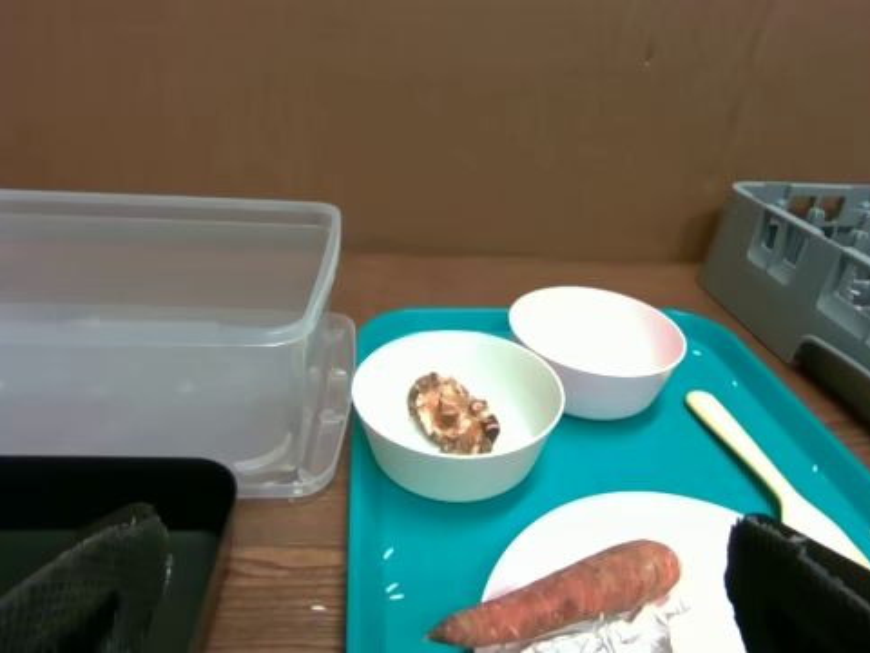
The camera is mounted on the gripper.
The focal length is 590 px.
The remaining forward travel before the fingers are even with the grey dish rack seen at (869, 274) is 31.5 centimeters.
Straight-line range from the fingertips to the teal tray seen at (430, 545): 21.5 centimeters.
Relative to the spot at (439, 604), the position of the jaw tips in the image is higher.
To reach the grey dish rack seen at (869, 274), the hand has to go right.
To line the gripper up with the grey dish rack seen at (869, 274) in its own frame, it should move 29.5 centimeters right and 7.5 centimeters down.
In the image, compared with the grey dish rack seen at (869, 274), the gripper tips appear lower.
